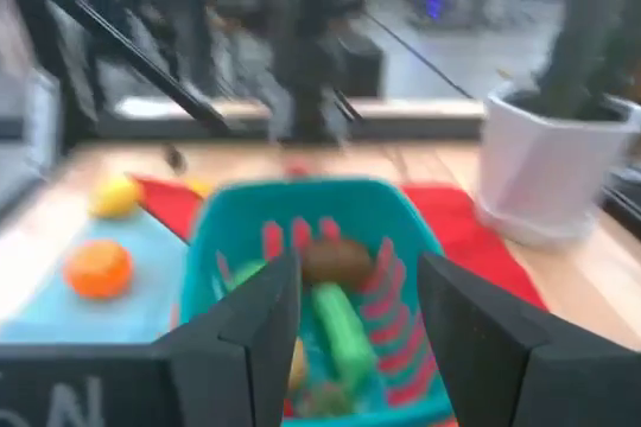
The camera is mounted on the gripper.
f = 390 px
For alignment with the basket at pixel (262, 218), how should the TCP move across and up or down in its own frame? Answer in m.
left 0.064, down 0.074
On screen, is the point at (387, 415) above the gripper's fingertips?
No
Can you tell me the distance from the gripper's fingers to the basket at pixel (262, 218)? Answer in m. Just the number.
0.250
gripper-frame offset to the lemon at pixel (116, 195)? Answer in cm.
left 23.8, down 7.7, forward 30.8
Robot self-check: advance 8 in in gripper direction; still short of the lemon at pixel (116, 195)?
Yes
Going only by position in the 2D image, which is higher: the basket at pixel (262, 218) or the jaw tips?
The basket at pixel (262, 218)
